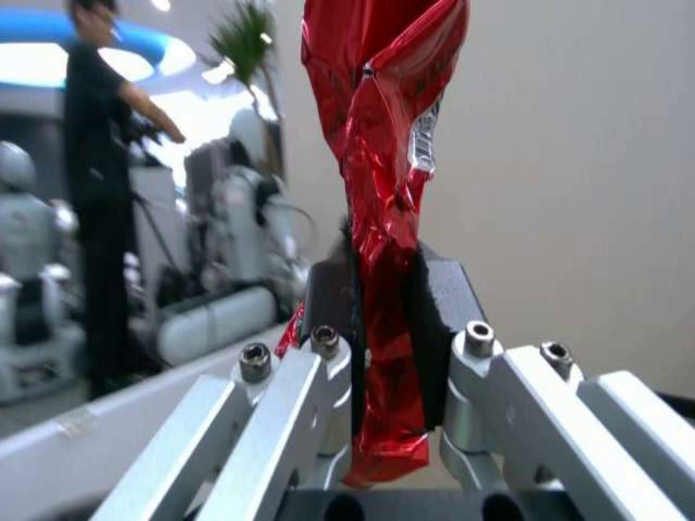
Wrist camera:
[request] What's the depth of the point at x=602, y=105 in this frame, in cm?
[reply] 132 cm
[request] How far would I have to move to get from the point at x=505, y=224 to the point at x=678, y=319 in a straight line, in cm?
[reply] 64 cm
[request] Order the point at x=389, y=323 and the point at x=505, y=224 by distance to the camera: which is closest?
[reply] the point at x=389, y=323
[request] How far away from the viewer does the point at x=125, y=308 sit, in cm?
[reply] 158 cm
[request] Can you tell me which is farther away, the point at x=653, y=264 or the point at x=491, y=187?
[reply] the point at x=491, y=187
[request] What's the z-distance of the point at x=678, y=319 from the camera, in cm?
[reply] 124 cm
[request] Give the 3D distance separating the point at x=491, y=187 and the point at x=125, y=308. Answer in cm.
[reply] 171 cm
